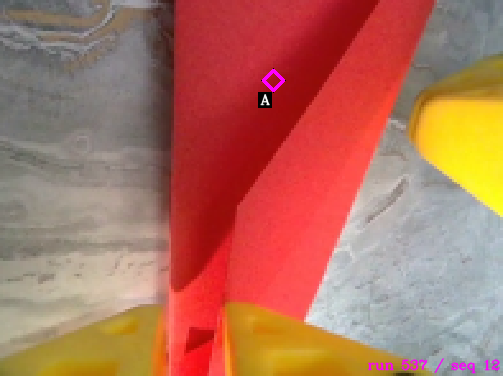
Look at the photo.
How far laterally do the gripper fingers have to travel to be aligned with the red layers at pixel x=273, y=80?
right by 0.019 m
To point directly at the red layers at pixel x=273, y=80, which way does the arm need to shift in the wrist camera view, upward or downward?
up
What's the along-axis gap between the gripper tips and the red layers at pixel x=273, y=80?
0.036 m
